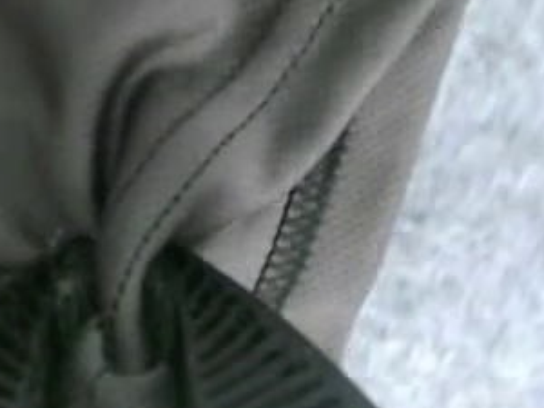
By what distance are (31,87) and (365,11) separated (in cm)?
5.1

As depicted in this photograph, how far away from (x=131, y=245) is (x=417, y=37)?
5.2 centimetres

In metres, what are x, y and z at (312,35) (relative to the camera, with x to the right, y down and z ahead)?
(0.006, -0.025, 0.121)

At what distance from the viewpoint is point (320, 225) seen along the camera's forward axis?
0.407 ft

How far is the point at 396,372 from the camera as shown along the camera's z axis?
13.6 cm

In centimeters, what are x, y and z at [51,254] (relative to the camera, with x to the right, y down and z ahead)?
(-3.2, 0.7, 11.9)

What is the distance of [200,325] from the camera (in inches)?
4.24

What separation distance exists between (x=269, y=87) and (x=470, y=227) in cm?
4.1

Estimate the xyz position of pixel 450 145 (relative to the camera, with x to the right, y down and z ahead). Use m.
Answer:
(0.028, -0.009, 0.134)

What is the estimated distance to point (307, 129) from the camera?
0.394ft

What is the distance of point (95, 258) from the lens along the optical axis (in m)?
0.119

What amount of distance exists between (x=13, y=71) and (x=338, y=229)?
0.177 ft

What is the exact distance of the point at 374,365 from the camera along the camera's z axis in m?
0.135

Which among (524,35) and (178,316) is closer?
(178,316)

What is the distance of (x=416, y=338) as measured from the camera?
13.6 centimetres

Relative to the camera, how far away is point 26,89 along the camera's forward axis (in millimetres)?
119

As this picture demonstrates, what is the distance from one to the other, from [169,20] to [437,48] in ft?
0.134

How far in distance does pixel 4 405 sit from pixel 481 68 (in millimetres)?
87

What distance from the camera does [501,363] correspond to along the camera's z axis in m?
0.138
